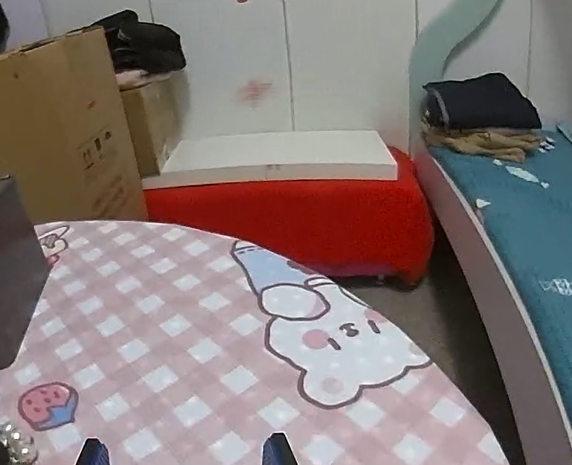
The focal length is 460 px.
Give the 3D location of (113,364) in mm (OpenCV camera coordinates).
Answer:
(-78, 60, 193)

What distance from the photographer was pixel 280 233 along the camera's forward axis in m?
1.276

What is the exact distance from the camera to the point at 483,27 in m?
1.291

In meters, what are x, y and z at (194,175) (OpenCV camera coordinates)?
(-0.245, -0.159, 1.252)

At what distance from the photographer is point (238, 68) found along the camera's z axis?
4.646ft

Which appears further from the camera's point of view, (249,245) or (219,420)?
(249,245)

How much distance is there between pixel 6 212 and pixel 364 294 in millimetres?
1245

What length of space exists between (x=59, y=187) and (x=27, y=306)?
0.667 metres

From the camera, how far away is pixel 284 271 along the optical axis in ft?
0.827

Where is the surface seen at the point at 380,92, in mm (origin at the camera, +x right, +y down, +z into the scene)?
(320, -463, 1446)

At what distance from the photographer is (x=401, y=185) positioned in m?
1.223

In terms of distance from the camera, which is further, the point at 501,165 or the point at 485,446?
the point at 501,165

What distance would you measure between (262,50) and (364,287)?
80.0cm

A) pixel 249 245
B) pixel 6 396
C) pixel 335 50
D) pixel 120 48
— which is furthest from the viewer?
pixel 335 50

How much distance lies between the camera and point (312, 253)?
4.293 ft

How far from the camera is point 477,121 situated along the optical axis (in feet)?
3.865

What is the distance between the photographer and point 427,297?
136.4 centimetres

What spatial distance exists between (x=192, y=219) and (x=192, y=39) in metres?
0.600

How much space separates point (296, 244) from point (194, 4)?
2.642 ft

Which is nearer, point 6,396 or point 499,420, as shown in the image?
point 6,396

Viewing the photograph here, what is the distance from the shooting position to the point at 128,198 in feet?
3.474

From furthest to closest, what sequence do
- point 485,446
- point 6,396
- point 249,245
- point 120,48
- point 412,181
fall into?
point 412,181 → point 120,48 → point 249,245 → point 6,396 → point 485,446

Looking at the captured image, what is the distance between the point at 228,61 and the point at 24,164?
81.5cm
